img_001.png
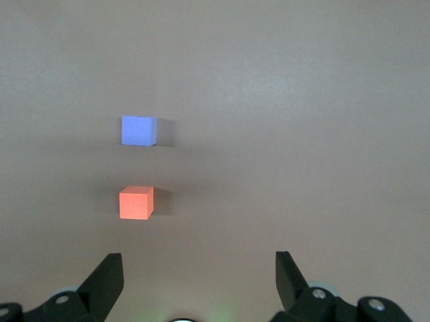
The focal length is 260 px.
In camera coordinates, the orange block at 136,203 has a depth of 57.6 cm.
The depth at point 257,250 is 66.0 cm.
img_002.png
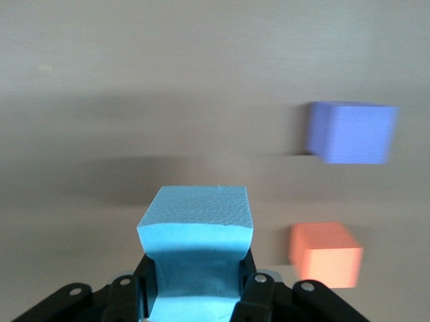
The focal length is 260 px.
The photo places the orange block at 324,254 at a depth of 31.3 cm.
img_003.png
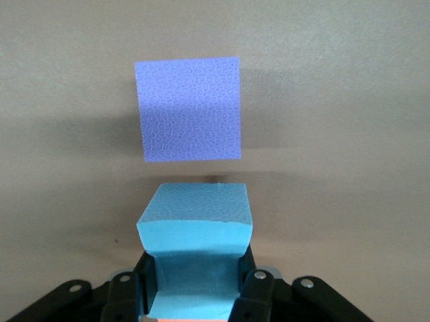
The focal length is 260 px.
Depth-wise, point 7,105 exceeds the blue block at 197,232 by 8.4 cm.
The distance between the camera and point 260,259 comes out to 24.5 cm.
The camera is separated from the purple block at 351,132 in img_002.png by 26.2 cm.
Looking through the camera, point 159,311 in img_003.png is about 14.2 cm away.
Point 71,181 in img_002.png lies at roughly 34.1 cm from the camera.
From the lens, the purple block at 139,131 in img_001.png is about 54.4 cm away.
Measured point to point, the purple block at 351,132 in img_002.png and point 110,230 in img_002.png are 33.0 cm apart.
